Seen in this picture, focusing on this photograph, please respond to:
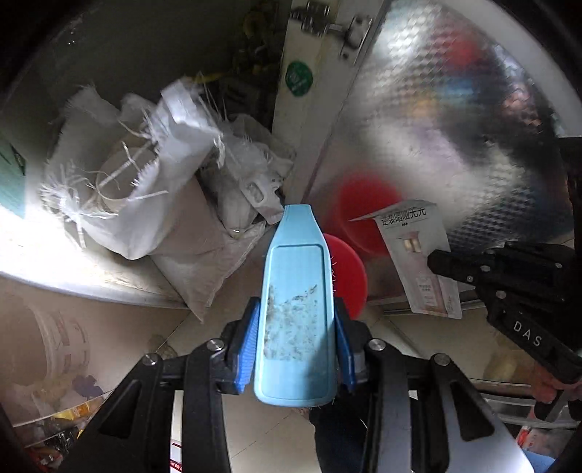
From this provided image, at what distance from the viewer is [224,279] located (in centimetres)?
50.2

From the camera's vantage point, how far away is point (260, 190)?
0.443 metres

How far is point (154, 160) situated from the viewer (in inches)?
5.69

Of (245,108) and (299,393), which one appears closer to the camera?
(299,393)

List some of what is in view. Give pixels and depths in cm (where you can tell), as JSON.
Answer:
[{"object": "light blue brush", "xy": [295, 309], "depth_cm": 9.4}, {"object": "thin paper leaflet", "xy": [418, 255]}]

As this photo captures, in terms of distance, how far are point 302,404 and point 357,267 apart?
1.324 feet

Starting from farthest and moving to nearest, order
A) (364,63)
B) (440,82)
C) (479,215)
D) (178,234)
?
1. (178,234)
2. (479,215)
3. (364,63)
4. (440,82)

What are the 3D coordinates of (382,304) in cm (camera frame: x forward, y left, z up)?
(59.4, -25.7, -17.5)

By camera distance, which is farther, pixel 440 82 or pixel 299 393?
pixel 440 82

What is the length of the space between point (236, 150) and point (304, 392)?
0.315 m

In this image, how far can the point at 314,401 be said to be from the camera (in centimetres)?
7.6

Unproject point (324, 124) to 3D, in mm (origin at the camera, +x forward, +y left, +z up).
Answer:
(263, -40, 157)

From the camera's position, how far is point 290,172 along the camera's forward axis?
40.3 cm

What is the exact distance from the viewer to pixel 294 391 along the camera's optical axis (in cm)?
7.9

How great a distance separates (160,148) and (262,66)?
24.1cm

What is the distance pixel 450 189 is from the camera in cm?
20.6

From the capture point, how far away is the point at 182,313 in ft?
1.841

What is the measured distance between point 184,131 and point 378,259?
40.7 cm
